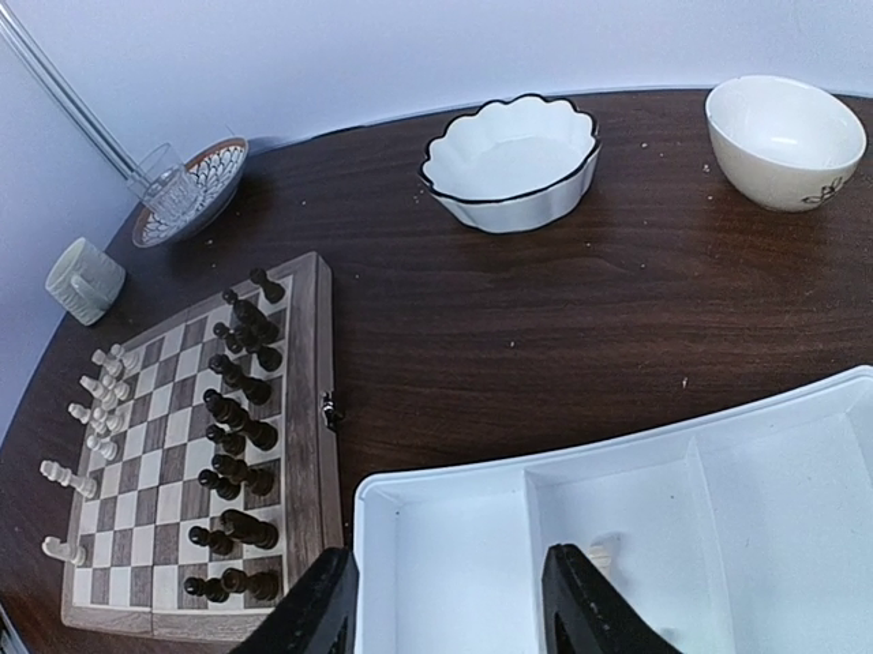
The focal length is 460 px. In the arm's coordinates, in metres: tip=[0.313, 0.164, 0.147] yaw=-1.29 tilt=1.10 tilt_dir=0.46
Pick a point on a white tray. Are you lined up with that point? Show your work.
White tray: at (731, 517)
Where the gripper would land if lowered vertically: (543, 596)
Offset right in the image ~ 0.097 m
Offset up in the image ~ 0.022 m
Image right, in the arm's axes = (cos(yaw), sin(yaw)) = (cos(-1.29), sin(-1.29)) = (0.277, -0.961)
Image up, in the arm's axes = (-sin(yaw), cos(yaw)) = (0.961, 0.277)
Move = offset right * image right + offset up * image up = 0.097 * (0.277, -0.961) + 0.022 * (0.961, 0.277) = (0.048, -0.087) m
Goal = tip + move = (0.313, 0.164) + (0.048, -0.087) = (0.361, 0.077) m
Length of the move = sqrt(0.048**2 + (-0.087)**2) = 0.099 m
Lined up (within 0.02 m)? 0.099 >= 0.02, so no
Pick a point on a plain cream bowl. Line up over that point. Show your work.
Plain cream bowl: at (789, 143)
Where the gripper would land if lowered vertically: (543, 596)
Offset right in the image ~ 0.240 m
Offset up in the image ~ 0.254 m
Image right, in the arm's axes = (cos(yaw), sin(yaw)) = (cos(-1.29), sin(-1.29)) = (0.277, -0.961)
Image up, in the arm's axes = (-sin(yaw), cos(yaw)) = (0.961, 0.277)
Move = offset right * image right + offset up * image up = 0.240 * (0.277, -0.961) + 0.254 * (0.961, 0.277) = (0.311, -0.160) m
Goal = tip + move = (0.313, 0.164) + (0.311, -0.160) = (0.624, 0.004) m
Length of the move = sqrt(0.311**2 + (-0.160)**2) = 0.350 m
Lined up before the move (within 0.02 m)? 0.350 >= 0.02, so no
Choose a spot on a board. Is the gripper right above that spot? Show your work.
Board: at (131, 530)
Where the gripper would land if lowered vertically: (543, 596)
Offset right in the image ~ -0.290 m
Offset up in the image ~ 0.030 m
Image right, in the arm's axes = (cos(yaw), sin(yaw)) = (cos(-1.29), sin(-1.29)) = (0.277, -0.961)
Image up, in the arm's axes = (-sin(yaw), cos(yaw)) = (0.961, 0.277)
Move = offset right * image right + offset up * image up = -0.290 * (0.277, -0.961) + 0.030 * (0.961, 0.277) = (-0.052, 0.287) m
Goal = tip + move = (0.313, 0.164) + (-0.052, 0.287) = (0.261, 0.451) m
Length of the move = sqrt((-0.052)**2 + 0.287**2) = 0.292 m
Lined up (within 0.02 m)? 0.292 >= 0.02, so no
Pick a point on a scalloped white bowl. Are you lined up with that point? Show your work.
Scalloped white bowl: at (510, 166)
Where the gripper would land if lowered vertically: (543, 596)
Offset right in the image ~ 0.016 m (measured parallel to the ground, though from here the point appears left of the landing spot)
Offset up in the image ~ 0.317 m
Image right, in the arm's axes = (cos(yaw), sin(yaw)) = (cos(-1.29), sin(-1.29)) = (0.277, -0.961)
Image up, in the arm's axes = (-sin(yaw), cos(yaw)) = (0.961, 0.277)
Move = offset right * image right + offset up * image up = 0.016 * (0.277, -0.961) + 0.317 * (0.961, 0.277) = (0.309, 0.072) m
Goal = tip + move = (0.313, 0.164) + (0.309, 0.072) = (0.622, 0.236) m
Length of the move = sqrt(0.309**2 + 0.072**2) = 0.317 m
Lined up (within 0.02 m)? 0.317 >= 0.02, so no
